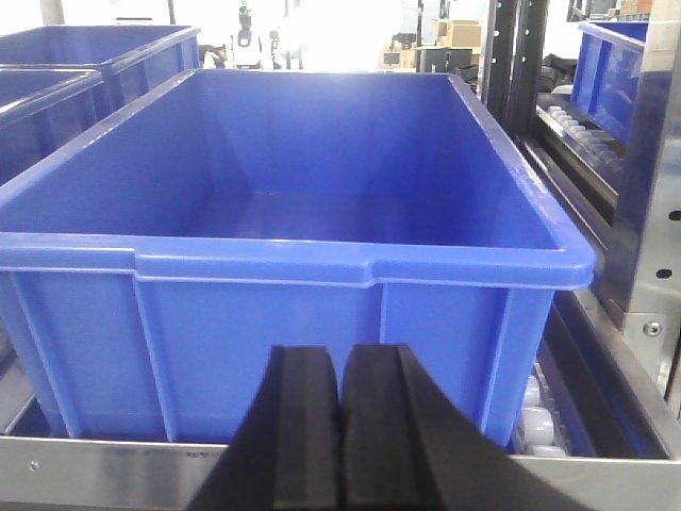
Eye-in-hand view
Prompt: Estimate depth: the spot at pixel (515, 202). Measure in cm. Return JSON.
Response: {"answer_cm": 36.0}

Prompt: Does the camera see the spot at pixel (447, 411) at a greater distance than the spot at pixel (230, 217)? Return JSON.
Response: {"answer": false}

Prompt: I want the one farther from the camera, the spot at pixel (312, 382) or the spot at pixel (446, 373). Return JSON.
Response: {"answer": "spot at pixel (446, 373)"}

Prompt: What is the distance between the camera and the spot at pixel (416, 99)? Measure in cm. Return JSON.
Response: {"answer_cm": 68.5}

